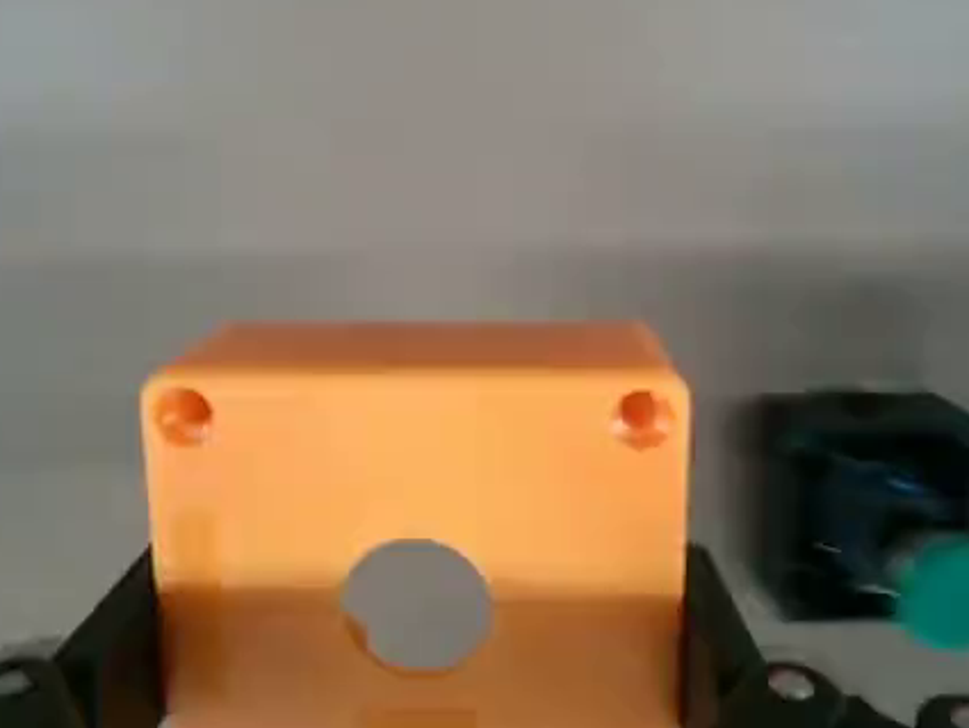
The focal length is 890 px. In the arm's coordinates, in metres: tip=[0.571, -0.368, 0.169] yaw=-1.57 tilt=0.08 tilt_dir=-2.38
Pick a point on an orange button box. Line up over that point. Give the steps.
Orange button box: pixel (418, 567)
Where the gripper would land: (433, 564)
Offset right in the picture ≈ -0.010 m
Offset up in the picture ≈ -0.095 m
Picture right, in the arm's axes = (cos(yaw), sin(yaw)) = (cos(-1.57), sin(-1.57)) = (0.001, -1.000)
Picture up, in the arm's axes = (-sin(yaw), cos(yaw)) = (1.000, 0.001)
Move = offset right * picture right + offset up * picture up = -0.010 * (0.001, -1.000) + (-0.095) * (1.000, 0.001) = (-0.095, 0.010) m
New position = tip + move = (0.571, -0.368) + (-0.095, 0.010) = (0.476, -0.358) m
Distance to move = sqrt((-0.095)^2 + 0.010^2) = 0.096 m
Lined up before moving (within 0.02 m)? 0.096 >= 0.02, so no
